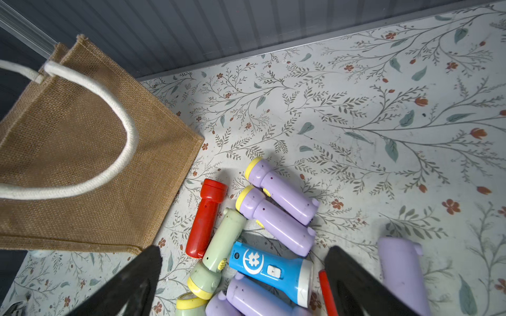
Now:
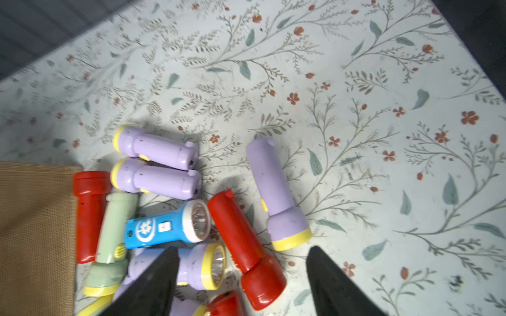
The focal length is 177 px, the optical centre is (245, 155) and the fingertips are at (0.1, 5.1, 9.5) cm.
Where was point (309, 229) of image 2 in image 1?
out of view
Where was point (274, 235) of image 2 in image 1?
out of view
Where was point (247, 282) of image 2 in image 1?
out of view
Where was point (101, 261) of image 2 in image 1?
[206, 264]
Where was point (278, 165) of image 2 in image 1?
[421, 281]
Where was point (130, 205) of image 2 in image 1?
[240, 227]
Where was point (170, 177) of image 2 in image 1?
[291, 227]
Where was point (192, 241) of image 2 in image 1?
[298, 304]
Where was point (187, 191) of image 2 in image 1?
[304, 248]
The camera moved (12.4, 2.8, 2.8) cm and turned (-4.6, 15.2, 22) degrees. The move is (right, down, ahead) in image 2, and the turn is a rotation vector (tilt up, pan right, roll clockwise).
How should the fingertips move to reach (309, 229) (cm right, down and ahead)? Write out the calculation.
In image 1: out of view, so can't triangulate
Estimated depth: about 19.1 cm
Right of the camera: about 6.9 cm
Down from the camera: about 7.5 cm
From the fingertips = (right, down, depth) - fingertips = (6.9, 7.5, 19.1) - (0.1, 5.1, 9.5) = (6.8, 2.4, 9.6) cm
Between the fingers? no
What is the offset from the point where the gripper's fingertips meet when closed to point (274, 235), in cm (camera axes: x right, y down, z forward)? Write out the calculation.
In image 1: out of view, so can't triangulate
Estimated depth: about 19.2 cm
Right of the camera: about 3.2 cm
Down from the camera: about 8.1 cm
From the fingertips = (right, down, depth) - fingertips = (3.2, 8.1, 19.2) - (0.1, 5.1, 9.5) = (3.1, 3.0, 9.7) cm
Between the fingers? no
